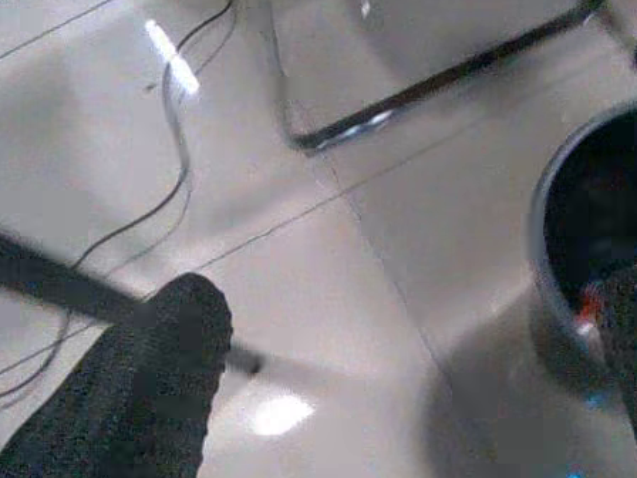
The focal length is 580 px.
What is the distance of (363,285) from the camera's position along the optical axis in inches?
30.02

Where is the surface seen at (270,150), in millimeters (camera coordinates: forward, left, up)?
(876, 69, 132)

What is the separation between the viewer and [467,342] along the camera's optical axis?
700mm

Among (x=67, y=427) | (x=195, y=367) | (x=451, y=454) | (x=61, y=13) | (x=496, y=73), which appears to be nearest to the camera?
(x=67, y=427)

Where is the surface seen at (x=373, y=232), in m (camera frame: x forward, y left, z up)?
(0.788, -0.076, 0.008)

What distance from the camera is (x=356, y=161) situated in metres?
0.835

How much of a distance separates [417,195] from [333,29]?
12.84 inches

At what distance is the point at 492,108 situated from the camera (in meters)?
0.818

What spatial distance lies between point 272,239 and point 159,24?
466 mm

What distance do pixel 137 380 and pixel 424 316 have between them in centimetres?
67.8

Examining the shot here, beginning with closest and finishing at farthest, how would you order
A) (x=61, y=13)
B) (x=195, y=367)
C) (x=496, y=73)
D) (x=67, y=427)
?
(x=67, y=427)
(x=195, y=367)
(x=496, y=73)
(x=61, y=13)

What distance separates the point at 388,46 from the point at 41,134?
0.585 meters

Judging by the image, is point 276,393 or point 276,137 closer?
point 276,393

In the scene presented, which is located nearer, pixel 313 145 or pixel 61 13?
pixel 313 145

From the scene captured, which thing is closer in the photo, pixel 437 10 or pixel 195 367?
pixel 195 367

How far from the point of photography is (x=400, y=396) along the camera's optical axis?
696 millimetres

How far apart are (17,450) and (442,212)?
74.0cm

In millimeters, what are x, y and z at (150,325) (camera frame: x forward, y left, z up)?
(80, 23, -12)

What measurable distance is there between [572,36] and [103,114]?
744 millimetres

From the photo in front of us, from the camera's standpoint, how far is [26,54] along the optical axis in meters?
1.072

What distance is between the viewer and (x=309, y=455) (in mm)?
697

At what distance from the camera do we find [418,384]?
27.38 inches

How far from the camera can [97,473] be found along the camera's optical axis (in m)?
0.063
